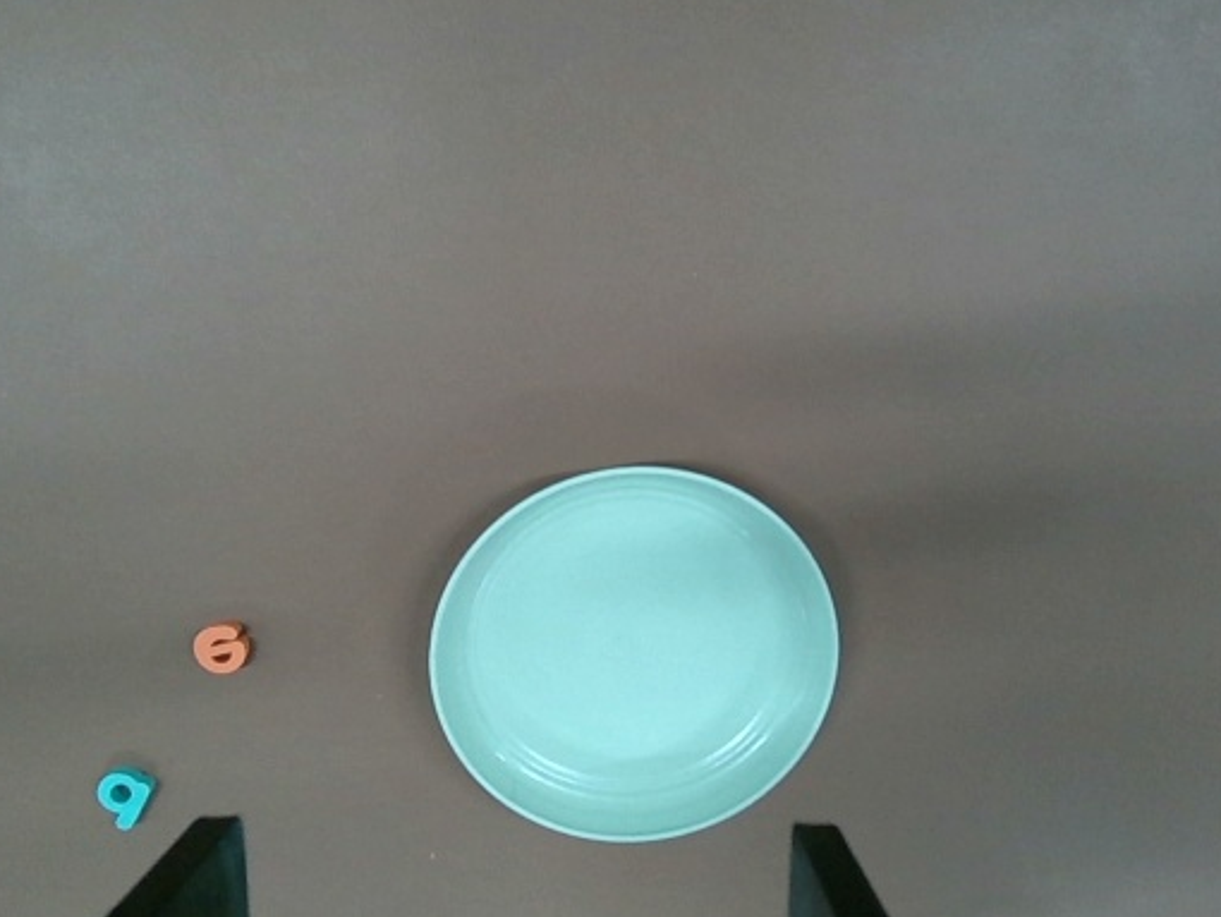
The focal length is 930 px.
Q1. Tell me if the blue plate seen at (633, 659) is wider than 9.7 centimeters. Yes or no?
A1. yes

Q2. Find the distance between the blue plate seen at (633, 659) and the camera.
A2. 47.0 centimeters

